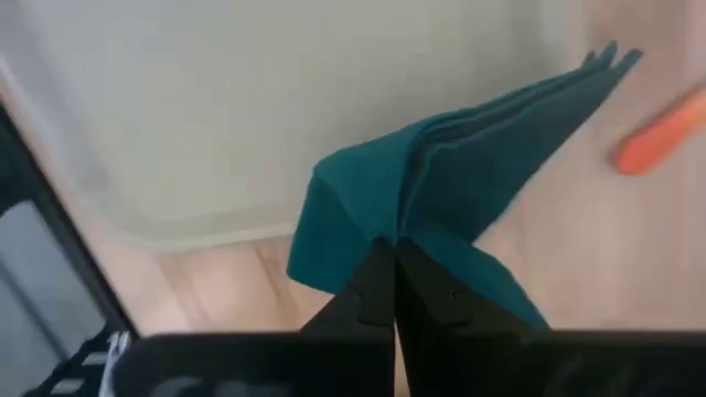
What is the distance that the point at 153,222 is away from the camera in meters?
0.297

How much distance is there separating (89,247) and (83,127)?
0.404 ft

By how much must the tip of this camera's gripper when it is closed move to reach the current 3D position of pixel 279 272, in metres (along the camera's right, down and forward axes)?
(-0.072, 0.046, 0.191)

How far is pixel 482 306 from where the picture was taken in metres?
0.064

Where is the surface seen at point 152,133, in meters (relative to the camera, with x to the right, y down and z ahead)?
(-0.152, -0.048, 0.268)

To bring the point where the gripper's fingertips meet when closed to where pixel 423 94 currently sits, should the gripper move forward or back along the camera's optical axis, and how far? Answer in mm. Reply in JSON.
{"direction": "forward", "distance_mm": 111}

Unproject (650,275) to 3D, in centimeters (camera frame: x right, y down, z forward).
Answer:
(20.4, 5.3, 23.9)

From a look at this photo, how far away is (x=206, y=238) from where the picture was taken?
27.2 cm

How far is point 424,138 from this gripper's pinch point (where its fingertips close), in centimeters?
4.7

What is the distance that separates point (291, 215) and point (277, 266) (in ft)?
0.192

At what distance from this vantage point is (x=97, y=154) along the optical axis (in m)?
0.285

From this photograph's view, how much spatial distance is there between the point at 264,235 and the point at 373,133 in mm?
108

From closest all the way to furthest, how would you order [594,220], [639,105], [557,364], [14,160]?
[557,364], [639,105], [594,220], [14,160]

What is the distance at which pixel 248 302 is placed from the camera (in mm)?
321

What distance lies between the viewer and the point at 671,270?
0.236m

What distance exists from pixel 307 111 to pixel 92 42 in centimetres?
16.3

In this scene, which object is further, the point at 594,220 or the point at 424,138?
the point at 594,220

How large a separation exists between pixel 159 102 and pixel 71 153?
99mm

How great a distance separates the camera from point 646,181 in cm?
21.7

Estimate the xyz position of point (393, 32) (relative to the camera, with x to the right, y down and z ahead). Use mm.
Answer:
(24, -98, 210)

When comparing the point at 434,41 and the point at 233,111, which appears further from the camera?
the point at 233,111

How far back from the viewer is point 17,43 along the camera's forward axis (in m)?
0.255

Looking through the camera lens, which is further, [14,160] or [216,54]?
[14,160]

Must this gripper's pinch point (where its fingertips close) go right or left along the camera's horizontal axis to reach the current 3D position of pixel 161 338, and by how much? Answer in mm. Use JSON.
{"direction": "left", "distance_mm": 29}

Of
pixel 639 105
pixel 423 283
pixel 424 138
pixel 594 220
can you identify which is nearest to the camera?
pixel 423 283

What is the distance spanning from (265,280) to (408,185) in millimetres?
224

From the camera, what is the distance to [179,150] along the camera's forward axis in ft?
0.882
